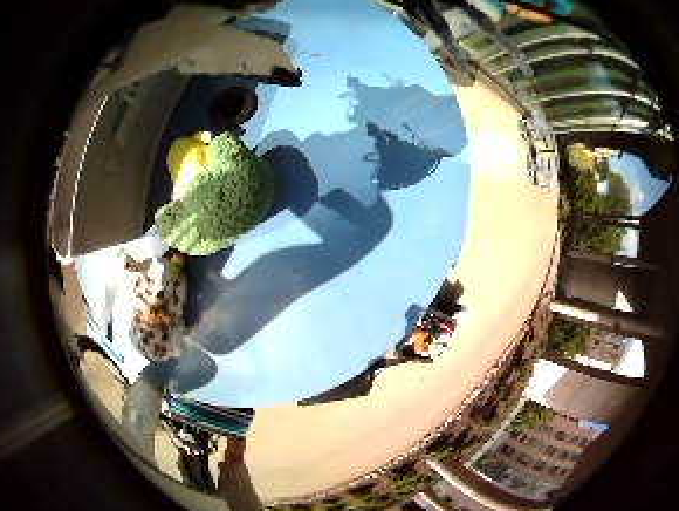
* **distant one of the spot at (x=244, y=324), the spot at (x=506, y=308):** The spot at (x=506, y=308).
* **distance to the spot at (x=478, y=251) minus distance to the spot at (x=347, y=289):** 51.7 inches.
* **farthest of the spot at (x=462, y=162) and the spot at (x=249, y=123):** The spot at (x=462, y=162).
